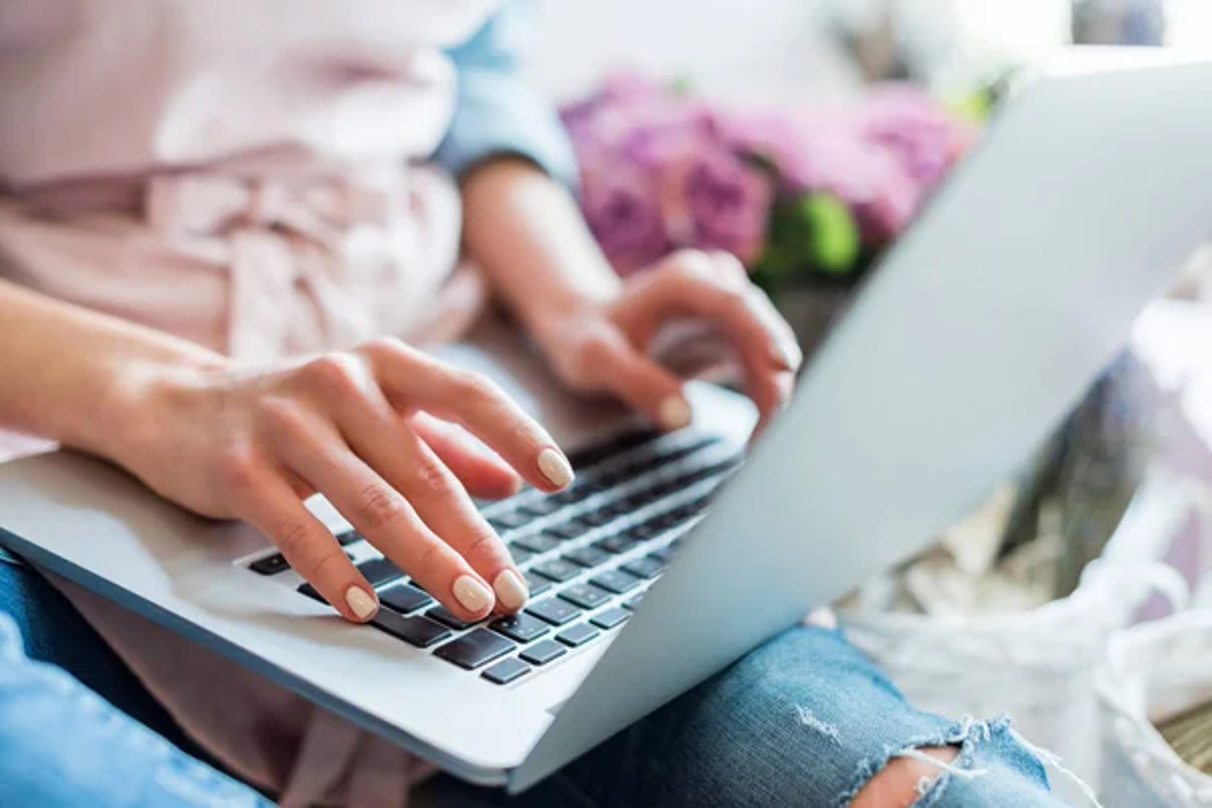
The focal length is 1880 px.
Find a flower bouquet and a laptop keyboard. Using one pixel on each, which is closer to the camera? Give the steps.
Flower bouquet: at (760, 180), depth ≈ 109.6 cm
Laptop keyboard: at (562, 556), depth ≈ 74.1 cm
Compare the depths: 74.1 < 109.6
Closer to the camera: laptop keyboard
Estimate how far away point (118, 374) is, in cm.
73.3
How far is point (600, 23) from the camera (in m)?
1.442
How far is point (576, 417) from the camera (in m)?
0.883
